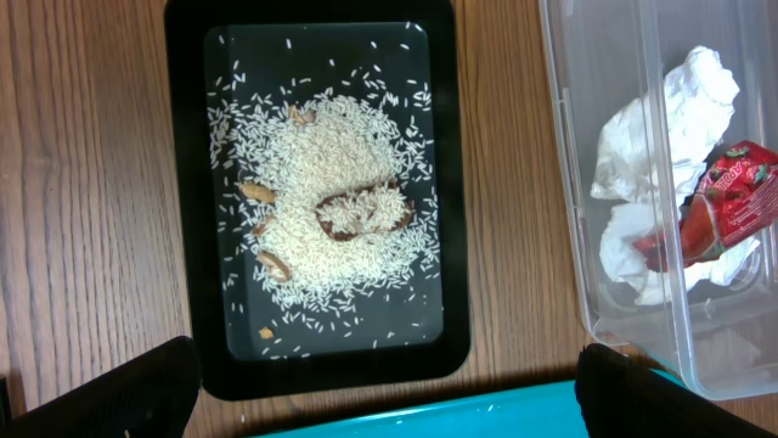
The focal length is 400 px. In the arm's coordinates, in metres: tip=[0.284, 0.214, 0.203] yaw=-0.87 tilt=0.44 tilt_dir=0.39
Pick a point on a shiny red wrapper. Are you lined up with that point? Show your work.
Shiny red wrapper: pixel (733, 211)
Where the gripper would land: (350, 255)
Error right in the image ≈ 0.292 m
Error up in the image ≈ 0.036 m
Image right, in the arm's axes = (cos(yaw), sin(yaw)) = (cos(-0.87), sin(-0.87)) = (0.645, -0.764)
Image up, in the arm's axes = (-sin(yaw), cos(yaw)) = (0.764, 0.645)
Move = error right × image right + error up × image up = 0.292 × (0.645, -0.764) + 0.036 × (0.764, 0.645) = (0.216, -0.200) m
New position = tip + move = (0.284, 0.214) + (0.216, -0.200) = (0.500, 0.014) m
Length of the move = √(0.216² + (-0.200)²) = 0.294 m
Lined up (within 0.02 m)? 0.294 ≥ 0.02, so no
